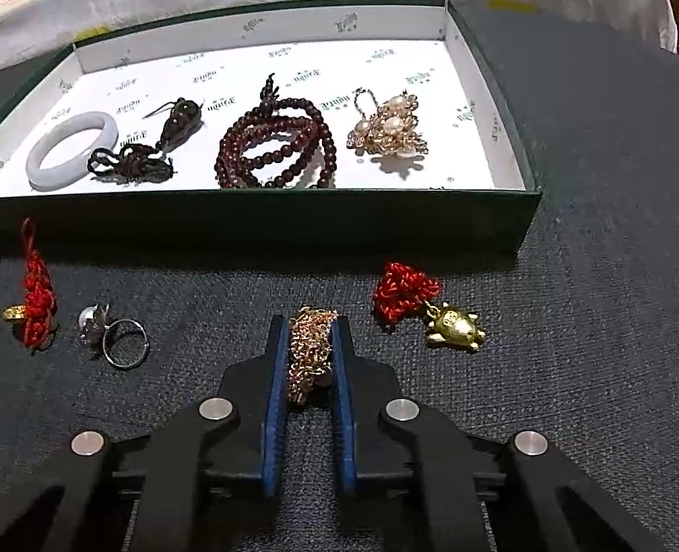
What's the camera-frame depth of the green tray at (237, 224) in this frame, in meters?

0.150 m.

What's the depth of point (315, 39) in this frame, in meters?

0.275 m.

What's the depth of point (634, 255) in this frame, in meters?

0.153 m.

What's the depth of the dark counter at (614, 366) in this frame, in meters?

0.126 m.

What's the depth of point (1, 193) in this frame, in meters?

0.202 m.

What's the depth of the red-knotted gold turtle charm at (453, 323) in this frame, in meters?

0.137 m.

